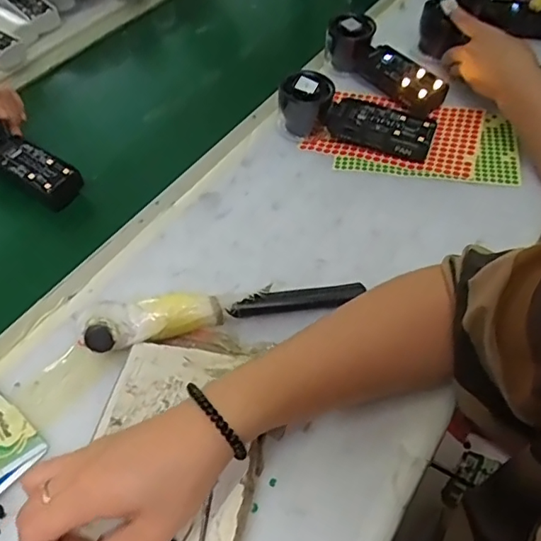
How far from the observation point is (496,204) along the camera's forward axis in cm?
52.0

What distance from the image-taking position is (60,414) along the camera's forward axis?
1.304 feet

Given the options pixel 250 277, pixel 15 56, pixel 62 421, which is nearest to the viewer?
pixel 62 421

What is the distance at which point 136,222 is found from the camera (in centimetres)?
53.0

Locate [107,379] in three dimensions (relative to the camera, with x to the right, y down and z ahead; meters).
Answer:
(-0.125, 0.084, 0.409)

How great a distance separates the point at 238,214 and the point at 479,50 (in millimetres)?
347

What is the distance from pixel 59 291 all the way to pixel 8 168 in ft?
0.57

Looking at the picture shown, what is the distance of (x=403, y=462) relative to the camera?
36.0cm

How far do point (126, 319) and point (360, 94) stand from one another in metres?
0.41

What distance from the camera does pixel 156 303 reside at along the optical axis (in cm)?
40.8

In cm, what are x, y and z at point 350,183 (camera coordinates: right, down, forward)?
(8.1, -8.8, 53.2)

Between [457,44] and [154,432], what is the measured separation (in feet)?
1.78

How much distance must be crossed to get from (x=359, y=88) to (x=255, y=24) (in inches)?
27.27

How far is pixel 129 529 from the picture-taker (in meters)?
0.29

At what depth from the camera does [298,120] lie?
568mm

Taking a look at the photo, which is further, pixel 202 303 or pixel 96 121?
pixel 96 121

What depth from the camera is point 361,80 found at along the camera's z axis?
64.3cm

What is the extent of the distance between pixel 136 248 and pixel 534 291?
1.131 ft

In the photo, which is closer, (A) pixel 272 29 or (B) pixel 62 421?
(B) pixel 62 421

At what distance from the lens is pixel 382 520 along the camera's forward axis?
13.41 inches

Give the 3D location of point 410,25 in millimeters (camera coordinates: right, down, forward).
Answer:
(173, -303, 655)

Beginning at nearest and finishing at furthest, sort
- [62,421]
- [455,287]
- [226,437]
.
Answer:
[226,437] → [455,287] → [62,421]

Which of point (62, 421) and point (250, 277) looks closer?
point (62, 421)
